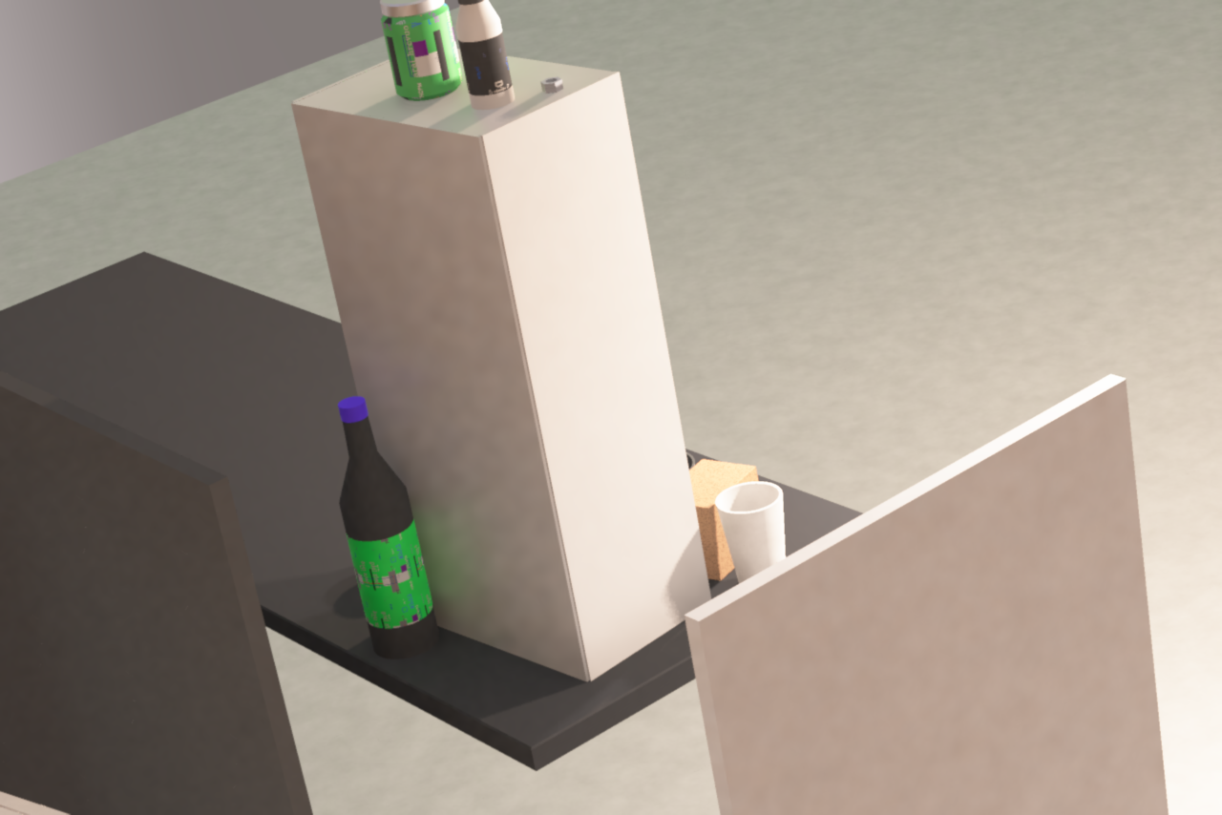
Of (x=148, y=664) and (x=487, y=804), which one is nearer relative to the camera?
(x=148, y=664)

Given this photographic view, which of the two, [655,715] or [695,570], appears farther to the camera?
[655,715]

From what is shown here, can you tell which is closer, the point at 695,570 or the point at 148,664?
the point at 148,664

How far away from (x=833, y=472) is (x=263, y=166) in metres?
2.688

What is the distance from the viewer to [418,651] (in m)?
3.020

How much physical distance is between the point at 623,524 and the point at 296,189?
4220 millimetres

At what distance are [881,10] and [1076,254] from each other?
1.972m

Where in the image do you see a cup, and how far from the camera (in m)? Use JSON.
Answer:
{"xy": [752, 526], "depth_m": 2.969}

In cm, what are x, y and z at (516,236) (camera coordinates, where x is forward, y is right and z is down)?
(270.5, -9.5, -17.1)

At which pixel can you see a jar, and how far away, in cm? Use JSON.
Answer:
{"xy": [421, 48], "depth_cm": 275.7}

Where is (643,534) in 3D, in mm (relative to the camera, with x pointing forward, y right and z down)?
(2919, 36, 137)

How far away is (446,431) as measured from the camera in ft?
9.519

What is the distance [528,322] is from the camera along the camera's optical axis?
274.0 centimetres

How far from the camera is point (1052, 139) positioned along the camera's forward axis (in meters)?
6.371

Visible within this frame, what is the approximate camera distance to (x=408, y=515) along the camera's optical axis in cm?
297.3

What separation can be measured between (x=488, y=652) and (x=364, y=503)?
0.723ft

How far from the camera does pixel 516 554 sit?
2.901m

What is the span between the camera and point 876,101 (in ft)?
22.413

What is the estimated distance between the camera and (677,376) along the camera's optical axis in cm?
549.8
